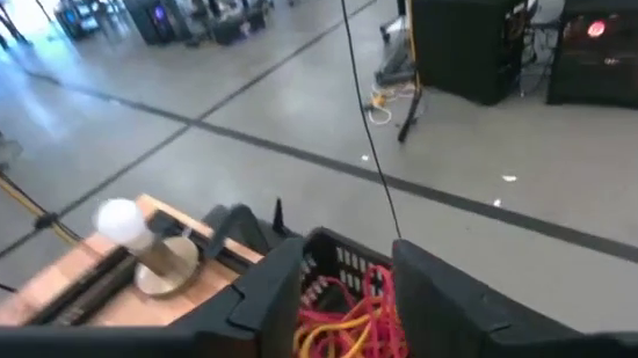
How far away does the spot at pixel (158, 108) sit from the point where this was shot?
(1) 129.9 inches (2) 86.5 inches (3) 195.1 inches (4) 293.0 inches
1
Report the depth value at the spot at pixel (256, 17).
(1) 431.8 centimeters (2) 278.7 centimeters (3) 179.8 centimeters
1
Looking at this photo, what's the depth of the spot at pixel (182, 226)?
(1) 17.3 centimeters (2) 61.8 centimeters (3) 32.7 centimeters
2
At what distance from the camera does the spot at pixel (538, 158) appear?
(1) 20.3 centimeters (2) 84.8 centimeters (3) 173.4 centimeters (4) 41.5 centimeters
3
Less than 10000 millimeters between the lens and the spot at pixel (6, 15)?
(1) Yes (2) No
1
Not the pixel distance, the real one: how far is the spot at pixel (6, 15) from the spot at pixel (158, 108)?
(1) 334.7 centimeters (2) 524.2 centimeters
1
